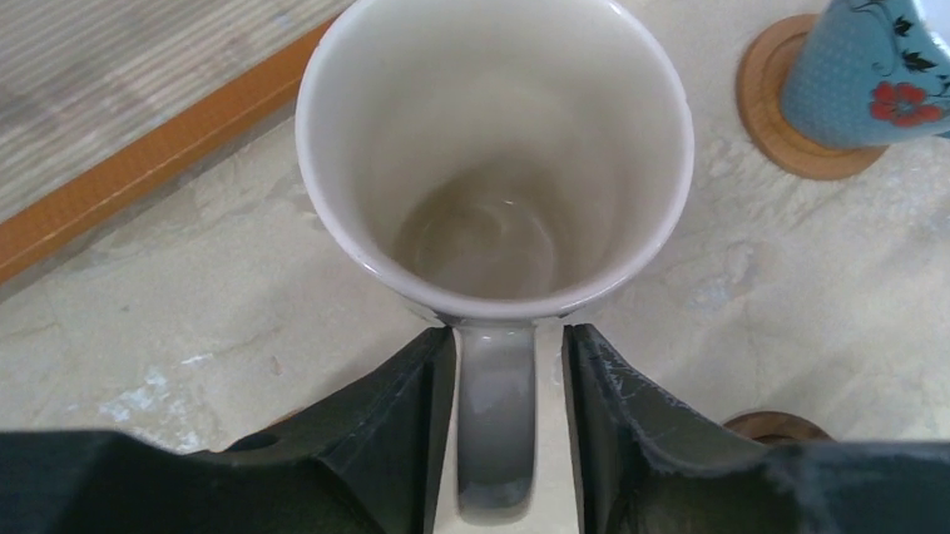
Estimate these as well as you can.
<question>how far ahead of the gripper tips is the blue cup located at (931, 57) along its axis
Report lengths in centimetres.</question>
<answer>The approach-axis offset between the TCP and the blue cup located at (931, 57) is 8.3 cm.</answer>
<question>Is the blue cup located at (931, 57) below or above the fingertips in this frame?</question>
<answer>The blue cup located at (931, 57) appears above the fingertips in the frame.</answer>
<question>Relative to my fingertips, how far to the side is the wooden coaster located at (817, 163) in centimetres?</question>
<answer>The horizontal offset in the image from the tool tip to the wooden coaster located at (817, 163) is 15.1 cm to the right.</answer>
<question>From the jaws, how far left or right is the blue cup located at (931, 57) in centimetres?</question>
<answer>The lateral offset of the blue cup located at (931, 57) from the gripper fingertips is 13.8 cm to the right.</answer>
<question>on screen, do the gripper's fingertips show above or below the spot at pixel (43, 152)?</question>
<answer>In the image, the gripper's fingertips are below the spot at pixel (43, 152).</answer>
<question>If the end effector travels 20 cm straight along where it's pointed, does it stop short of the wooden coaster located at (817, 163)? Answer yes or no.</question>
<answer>No.</answer>
